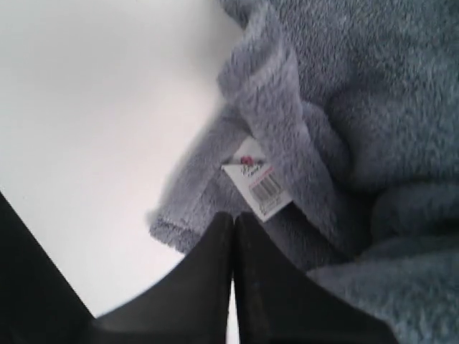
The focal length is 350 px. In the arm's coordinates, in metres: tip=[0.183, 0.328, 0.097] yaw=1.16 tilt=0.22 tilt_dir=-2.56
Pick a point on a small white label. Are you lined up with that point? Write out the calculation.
Small white label: pixel (259, 183)
Going straight down, the gripper lands at: (257, 181)
Error right in the picture ≈ 0.001 m
Error up in the picture ≈ -0.001 m
Picture right, in the arm's axes = (cos(yaw), sin(yaw)) = (cos(1.16), sin(1.16)) = (0.399, 0.917)
Picture up, in the arm's axes = (-sin(yaw), cos(yaw)) = (-0.917, 0.399)
Move = error right × picture right + error up × picture up = 0.001 × (0.399, 0.917) + (-0.001) × (-0.917, 0.399) = (0.001, 0.001) m
Goal = tip + move = (0.183, 0.328) + (0.001, 0.001) = (0.184, 0.329) m
Length of the move = √(0.001² + 0.001²) = 0.001 m
Lined up (within 0.02 m)? 0.001 < 0.02, so yes
